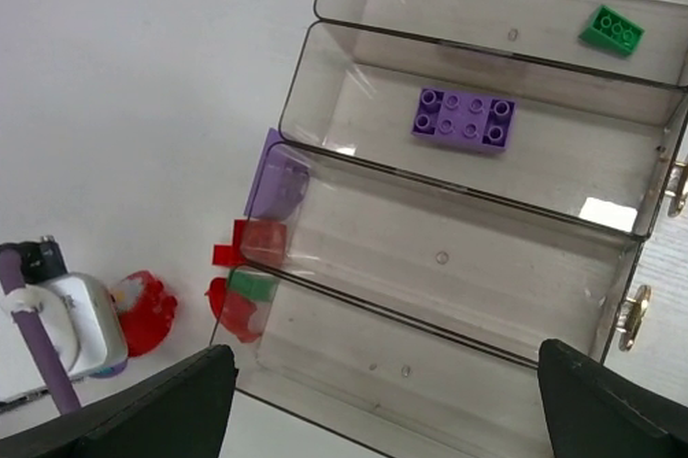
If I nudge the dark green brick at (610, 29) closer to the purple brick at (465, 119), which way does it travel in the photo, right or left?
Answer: left
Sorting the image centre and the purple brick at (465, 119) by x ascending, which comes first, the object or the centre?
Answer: the centre
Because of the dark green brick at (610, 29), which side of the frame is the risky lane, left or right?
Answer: right
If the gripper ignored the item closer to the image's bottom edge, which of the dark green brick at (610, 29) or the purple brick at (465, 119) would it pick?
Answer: the dark green brick
